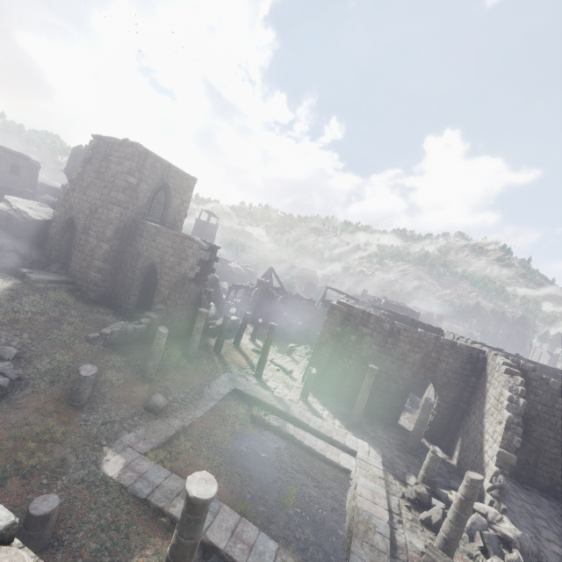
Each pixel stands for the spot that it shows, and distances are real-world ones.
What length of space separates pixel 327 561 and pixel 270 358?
1540cm

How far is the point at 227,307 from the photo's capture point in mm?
39406

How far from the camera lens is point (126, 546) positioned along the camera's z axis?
7102mm

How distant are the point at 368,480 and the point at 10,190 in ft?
117

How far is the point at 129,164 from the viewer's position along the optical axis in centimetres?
1762

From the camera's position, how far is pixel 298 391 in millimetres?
19672

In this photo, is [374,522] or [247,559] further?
[374,522]

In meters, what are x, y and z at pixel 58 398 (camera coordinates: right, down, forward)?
(-8.21, 4.33, 10.37)

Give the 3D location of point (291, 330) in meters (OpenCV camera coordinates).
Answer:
(1.24, 5.62, 31.81)

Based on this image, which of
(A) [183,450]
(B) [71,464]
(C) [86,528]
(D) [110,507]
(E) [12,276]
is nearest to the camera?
(C) [86,528]

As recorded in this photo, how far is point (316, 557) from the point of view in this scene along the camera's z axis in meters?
8.84

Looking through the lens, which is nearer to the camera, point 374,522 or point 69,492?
point 69,492

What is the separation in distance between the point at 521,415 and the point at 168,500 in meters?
15.9

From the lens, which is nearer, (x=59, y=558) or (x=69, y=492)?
(x=59, y=558)

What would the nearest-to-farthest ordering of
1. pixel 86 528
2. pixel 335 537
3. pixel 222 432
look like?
pixel 86 528, pixel 335 537, pixel 222 432

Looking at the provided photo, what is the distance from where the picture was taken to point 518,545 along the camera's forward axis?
1120 centimetres

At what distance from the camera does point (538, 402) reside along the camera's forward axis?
17.2 meters

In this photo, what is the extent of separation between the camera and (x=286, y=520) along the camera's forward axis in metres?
9.83

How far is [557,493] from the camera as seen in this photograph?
1686cm

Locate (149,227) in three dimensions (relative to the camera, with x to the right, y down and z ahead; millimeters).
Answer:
(-8585, -3474, 18375)

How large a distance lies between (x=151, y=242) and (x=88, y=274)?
4.76m

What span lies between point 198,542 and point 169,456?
243 inches

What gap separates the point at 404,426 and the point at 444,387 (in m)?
3.91
